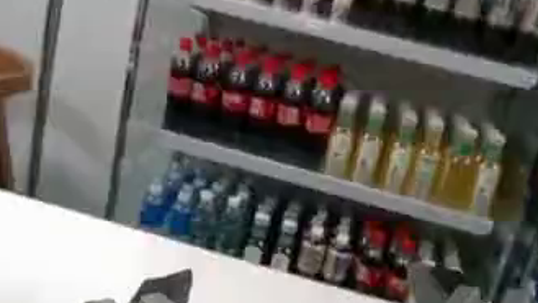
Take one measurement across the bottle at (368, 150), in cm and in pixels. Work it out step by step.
Real span ≈ 21.7 cm
Edges: (361, 182), (381, 97)
Span in pixels = √((381 - 361)² + (182 - 97)²) = 87 px
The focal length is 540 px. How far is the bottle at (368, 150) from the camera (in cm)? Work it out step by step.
Depth = focal length × real span / span in pixels = 540 × 21.7 / 87 = 134.7 cm
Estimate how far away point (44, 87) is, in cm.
204.5
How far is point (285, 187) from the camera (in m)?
1.596
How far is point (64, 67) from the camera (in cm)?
203.2
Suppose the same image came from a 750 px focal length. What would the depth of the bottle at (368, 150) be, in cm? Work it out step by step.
Depth = focal length × real span / span in pixels = 750 × 21.7 / 87 = 187.1 cm
